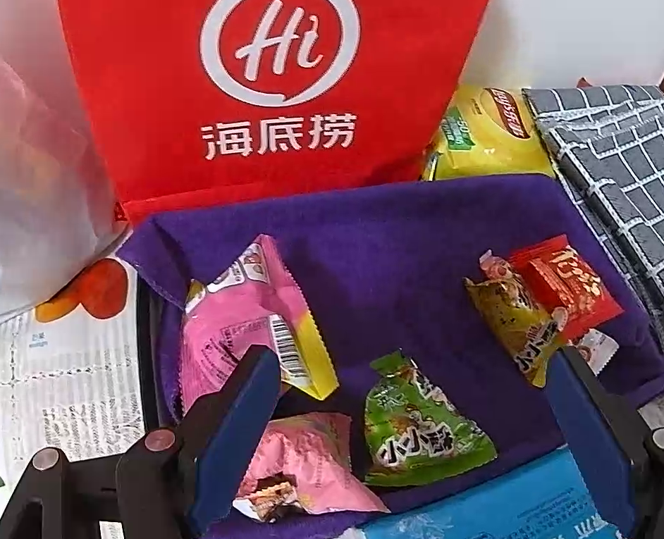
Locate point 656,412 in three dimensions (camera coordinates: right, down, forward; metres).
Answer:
(0.242, 0.118, 0.251)

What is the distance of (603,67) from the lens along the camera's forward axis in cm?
41.7

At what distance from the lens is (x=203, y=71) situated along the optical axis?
8.12 inches

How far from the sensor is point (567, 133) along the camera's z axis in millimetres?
323

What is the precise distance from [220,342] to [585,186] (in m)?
0.303

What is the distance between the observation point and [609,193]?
294mm

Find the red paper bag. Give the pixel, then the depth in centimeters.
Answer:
(279, 30), 19.6 centimeters

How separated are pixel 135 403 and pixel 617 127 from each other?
0.500 m

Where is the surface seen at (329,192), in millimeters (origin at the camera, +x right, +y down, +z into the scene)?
(-2, -54, 303)

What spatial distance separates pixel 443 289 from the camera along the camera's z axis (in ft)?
0.987

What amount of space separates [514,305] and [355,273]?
0.113 meters

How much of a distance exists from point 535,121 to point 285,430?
1.069 feet

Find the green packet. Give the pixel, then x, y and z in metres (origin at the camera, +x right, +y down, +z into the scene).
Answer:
[421, 425], at (0.043, 0.080, 0.208)

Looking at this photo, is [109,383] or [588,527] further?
[109,383]

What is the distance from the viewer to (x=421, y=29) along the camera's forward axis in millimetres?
208

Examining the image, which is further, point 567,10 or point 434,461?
point 567,10

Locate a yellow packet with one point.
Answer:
[516,320]

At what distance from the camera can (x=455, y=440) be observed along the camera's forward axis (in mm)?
206

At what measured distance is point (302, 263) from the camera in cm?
30.7
